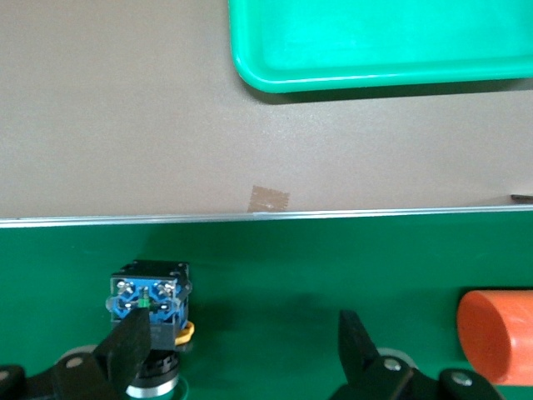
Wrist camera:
gripper to the orange cylinder seen at (495,333) move?? left right up down fwd back
(in centimetres) A rough figure will do. Say it as you would aloud.

Right thirteen centimetres / down one centimetre / back zero centimetres.

